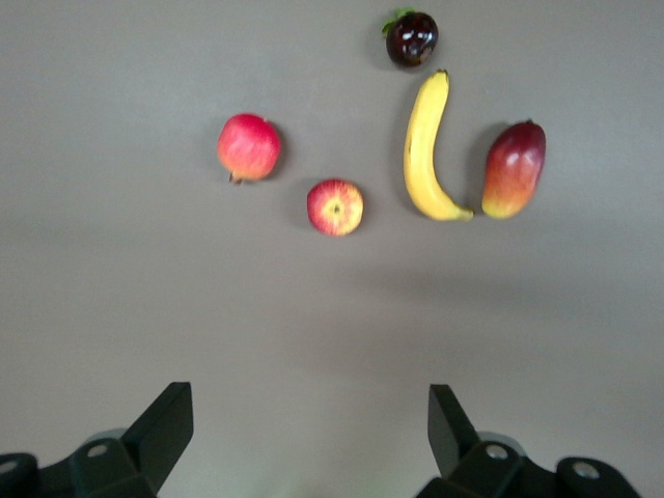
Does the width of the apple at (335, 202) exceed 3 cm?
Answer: yes
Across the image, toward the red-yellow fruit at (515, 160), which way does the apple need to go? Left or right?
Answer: right
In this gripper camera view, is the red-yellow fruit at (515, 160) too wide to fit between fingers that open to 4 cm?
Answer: yes
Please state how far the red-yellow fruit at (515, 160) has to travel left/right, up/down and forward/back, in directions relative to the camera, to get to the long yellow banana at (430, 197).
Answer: left 9.5 cm, then down 4.1 cm, then forward 3.2 cm
